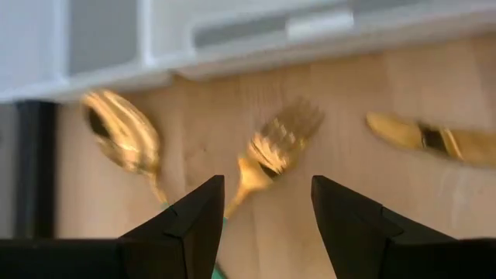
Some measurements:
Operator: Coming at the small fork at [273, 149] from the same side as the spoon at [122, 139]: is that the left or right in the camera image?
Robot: Left.
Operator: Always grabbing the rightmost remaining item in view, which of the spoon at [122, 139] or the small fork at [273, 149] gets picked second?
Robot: The spoon.
